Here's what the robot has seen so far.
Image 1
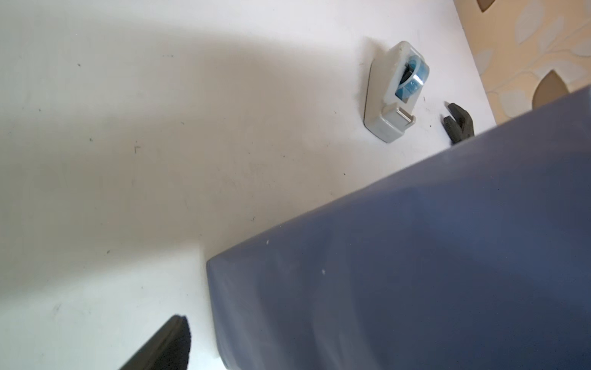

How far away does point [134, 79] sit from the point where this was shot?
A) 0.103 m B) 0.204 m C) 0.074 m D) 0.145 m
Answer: B)
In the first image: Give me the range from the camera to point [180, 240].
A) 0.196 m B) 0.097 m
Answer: A)
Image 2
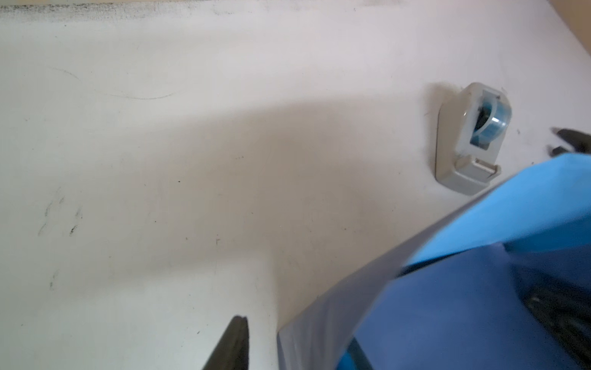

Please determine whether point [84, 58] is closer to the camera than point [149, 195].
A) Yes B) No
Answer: B)
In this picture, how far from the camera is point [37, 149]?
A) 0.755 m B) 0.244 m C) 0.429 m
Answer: B)
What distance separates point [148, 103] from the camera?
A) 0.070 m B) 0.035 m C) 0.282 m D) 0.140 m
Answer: C)
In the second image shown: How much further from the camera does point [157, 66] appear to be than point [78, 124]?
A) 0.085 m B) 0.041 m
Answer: B)
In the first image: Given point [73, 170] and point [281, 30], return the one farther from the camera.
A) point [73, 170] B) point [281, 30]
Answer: B)
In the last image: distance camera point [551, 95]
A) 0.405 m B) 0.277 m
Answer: A)
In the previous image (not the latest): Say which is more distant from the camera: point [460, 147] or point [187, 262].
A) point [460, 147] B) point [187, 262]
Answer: B)
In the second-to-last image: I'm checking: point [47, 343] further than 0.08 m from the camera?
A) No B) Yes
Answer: B)
